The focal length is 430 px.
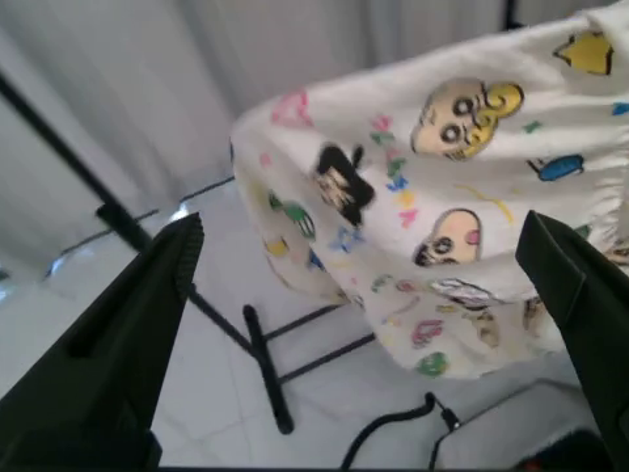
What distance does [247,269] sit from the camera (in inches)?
57.28

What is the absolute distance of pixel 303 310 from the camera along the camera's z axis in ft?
4.304

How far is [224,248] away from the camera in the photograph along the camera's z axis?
1.532 meters

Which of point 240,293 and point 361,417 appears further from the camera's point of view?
point 240,293

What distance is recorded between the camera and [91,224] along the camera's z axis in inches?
64.67

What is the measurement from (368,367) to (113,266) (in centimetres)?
102.6

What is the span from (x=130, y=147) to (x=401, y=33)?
100.6cm

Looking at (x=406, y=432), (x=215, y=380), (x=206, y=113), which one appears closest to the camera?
(x=406, y=432)

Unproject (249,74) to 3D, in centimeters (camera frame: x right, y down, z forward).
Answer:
(-21.5, -54.4, 143.4)

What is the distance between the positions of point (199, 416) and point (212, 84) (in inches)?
40.26

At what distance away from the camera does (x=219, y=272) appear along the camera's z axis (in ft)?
4.839

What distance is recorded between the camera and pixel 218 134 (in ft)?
5.123

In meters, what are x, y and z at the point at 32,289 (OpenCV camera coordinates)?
(-1.061, 0.200, 1.619)

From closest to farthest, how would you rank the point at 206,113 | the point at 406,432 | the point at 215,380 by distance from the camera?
1. the point at 406,432
2. the point at 215,380
3. the point at 206,113

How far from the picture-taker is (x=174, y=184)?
5.379 feet

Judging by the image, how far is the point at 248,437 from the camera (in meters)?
1.131

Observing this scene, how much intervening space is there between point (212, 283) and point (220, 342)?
223 mm

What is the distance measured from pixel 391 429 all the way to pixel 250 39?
1210 mm

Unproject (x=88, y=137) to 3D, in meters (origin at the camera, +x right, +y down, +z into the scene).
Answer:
(-0.710, -0.312, 1.354)

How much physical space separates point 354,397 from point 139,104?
1113 millimetres

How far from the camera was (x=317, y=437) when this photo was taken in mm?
1091

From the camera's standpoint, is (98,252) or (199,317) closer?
(199,317)

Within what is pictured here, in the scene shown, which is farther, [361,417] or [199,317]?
[199,317]
